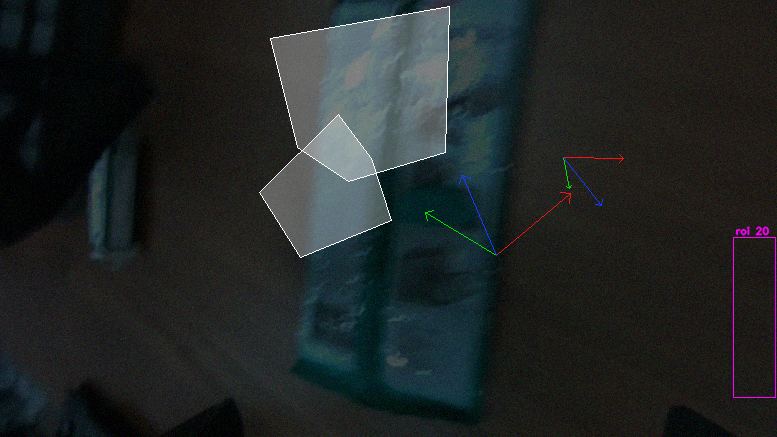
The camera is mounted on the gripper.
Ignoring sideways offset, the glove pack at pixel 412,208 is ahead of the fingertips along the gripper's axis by 7.9 inches.
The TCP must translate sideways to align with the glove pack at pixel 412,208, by 1.0 inches left.
